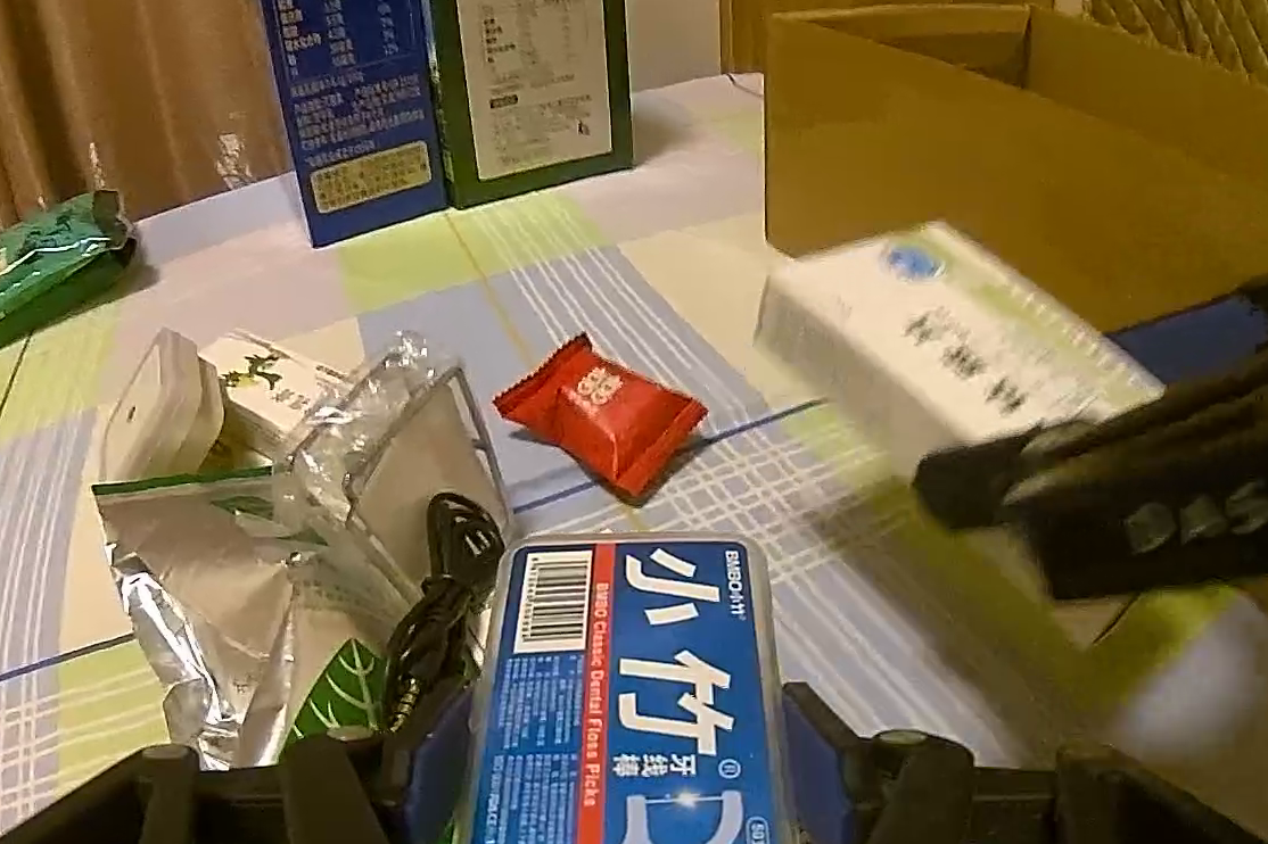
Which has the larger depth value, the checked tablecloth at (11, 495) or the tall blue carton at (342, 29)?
the tall blue carton
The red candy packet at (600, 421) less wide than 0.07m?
yes
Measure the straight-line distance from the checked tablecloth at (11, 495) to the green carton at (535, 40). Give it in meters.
0.373m
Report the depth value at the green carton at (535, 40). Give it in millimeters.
446mm
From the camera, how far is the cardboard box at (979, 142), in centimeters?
27.4cm
